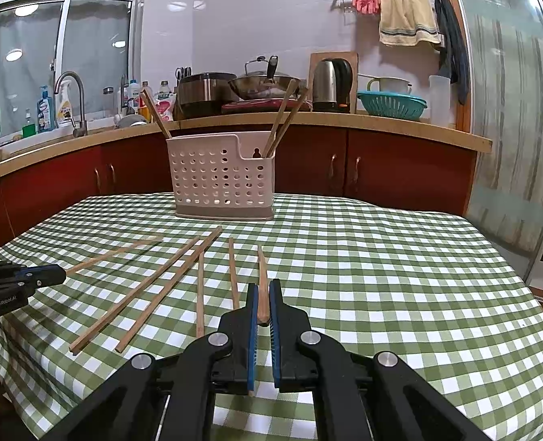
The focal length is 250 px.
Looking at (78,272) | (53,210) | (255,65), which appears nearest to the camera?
(78,272)

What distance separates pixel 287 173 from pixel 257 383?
2.272 ft

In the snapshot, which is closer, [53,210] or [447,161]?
[447,161]

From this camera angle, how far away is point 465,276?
0.250 meters

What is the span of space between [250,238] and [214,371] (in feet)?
0.965

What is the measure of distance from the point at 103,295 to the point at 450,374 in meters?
0.353

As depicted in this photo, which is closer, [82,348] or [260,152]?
[82,348]

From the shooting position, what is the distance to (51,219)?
445 millimetres

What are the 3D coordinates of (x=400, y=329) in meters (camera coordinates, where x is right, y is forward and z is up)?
(0.119, 0.188, -0.098)

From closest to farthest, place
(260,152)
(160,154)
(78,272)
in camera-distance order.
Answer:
(78,272), (260,152), (160,154)

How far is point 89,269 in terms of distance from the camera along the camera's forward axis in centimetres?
27.1

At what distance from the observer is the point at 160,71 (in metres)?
1.326

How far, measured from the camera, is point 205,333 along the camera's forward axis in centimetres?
19.0

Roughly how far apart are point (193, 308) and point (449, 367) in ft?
0.793

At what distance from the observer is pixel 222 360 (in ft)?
0.222

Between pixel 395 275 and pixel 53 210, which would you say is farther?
pixel 53 210

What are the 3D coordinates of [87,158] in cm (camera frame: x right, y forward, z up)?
(-62.6, 65.8, 22.0)

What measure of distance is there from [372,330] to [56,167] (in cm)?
90.8

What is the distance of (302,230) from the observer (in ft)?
1.249

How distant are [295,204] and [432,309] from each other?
0.330 m

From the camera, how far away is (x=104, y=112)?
1174 mm

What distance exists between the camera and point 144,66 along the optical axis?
1215 millimetres

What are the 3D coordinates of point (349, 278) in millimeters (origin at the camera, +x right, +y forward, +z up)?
(89, 265, -65)
